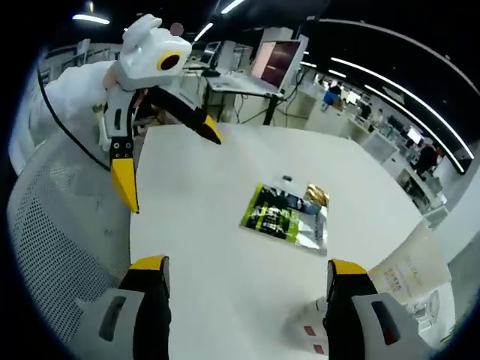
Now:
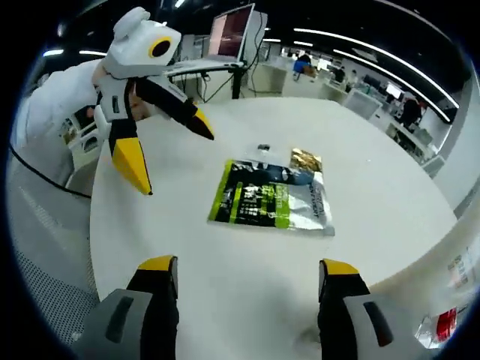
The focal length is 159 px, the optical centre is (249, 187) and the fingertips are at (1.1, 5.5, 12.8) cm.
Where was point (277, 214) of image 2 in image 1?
[289, 232]
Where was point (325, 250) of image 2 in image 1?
[319, 265]
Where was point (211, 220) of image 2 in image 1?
[242, 226]
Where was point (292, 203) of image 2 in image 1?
[301, 226]
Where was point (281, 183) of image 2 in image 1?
[295, 210]
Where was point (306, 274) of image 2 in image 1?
[302, 281]
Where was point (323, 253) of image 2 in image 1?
[318, 265]
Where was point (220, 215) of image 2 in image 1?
[249, 224]
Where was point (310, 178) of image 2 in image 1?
[318, 210]
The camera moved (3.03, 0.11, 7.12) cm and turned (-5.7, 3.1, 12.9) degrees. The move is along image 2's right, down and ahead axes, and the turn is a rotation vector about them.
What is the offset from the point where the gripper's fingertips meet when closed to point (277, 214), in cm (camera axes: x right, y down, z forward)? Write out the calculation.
Match in image 1: (289, 232)
Lens distortion: small
Corrected for the turn = (289, 232) rotated by (5.7, -3.1, -12.9) degrees = (286, 206)
Shift in x = 286 - 277 = 9 px, too small to triangulate
Depth ≈ 19.1 cm
Right of the camera ≈ 3.4 cm
Down from the camera ≈ 3.4 cm
From the fingertips = (right, down, depth) - fingertips = (3.4, 3.4, 19.1) - (1.1, 5.5, 12.8) = (2.3, -2.1, 6.3) cm
Is that point where the fingertips would close? no
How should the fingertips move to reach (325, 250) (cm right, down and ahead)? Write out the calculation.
Match in image 1: (319, 265)
Lens distortion: too large to triangulate
Depth ≈ 16.5 cm
Right of the camera ≈ 9.2 cm
Down from the camera ≈ 7.7 cm
From the fingertips = (right, down, depth) - fingertips = (9.2, 7.7, 16.5) - (1.1, 5.5, 12.8) = (8.1, 2.2, 3.7) cm
Is that point where the fingertips would close? no
